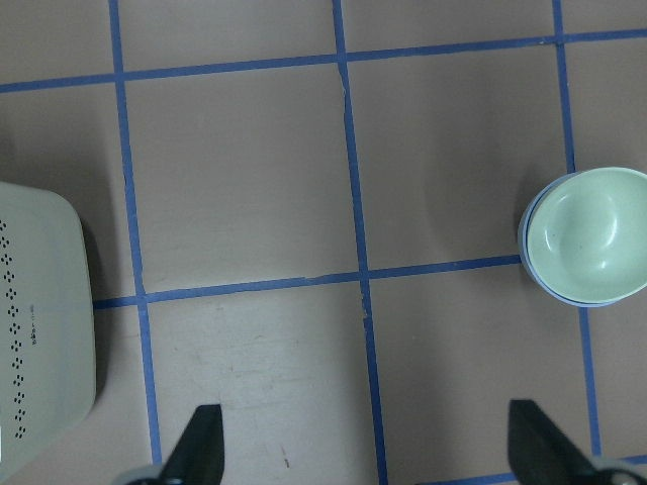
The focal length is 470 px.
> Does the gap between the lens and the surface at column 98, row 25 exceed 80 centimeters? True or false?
False
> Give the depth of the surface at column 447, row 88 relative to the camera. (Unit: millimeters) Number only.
512
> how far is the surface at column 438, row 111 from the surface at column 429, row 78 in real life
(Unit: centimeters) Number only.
3.8
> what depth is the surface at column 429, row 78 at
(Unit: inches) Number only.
20.2
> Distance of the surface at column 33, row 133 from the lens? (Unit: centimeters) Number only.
49.7
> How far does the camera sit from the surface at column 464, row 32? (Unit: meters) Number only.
0.513
